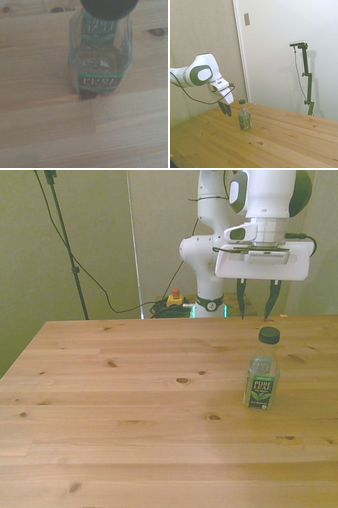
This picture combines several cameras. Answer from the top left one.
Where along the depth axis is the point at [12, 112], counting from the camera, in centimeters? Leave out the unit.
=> 29.8
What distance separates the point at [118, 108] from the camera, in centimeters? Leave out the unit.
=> 29.9
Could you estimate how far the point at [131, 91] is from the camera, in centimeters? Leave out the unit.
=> 30.5
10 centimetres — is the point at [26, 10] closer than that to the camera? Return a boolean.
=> false
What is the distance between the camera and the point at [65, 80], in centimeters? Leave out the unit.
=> 30.9
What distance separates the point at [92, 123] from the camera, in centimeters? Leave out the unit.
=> 29.4
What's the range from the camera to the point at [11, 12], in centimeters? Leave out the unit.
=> 33.5
